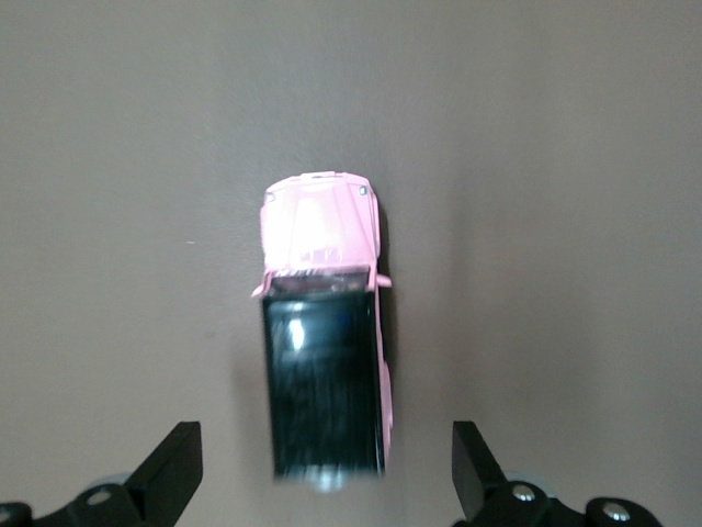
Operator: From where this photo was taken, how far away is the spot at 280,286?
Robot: It's roughly 162mm from the lens.
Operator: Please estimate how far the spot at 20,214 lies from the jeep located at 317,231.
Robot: ~151mm
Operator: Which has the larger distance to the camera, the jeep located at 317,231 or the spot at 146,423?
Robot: The spot at 146,423 lies farther out.
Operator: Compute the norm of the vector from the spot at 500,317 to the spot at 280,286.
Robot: Close to 107mm.
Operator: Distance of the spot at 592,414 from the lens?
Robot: I'd say 203mm.
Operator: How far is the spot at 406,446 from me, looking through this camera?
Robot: I'd say 204mm.
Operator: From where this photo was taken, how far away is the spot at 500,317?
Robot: Roughly 202mm.
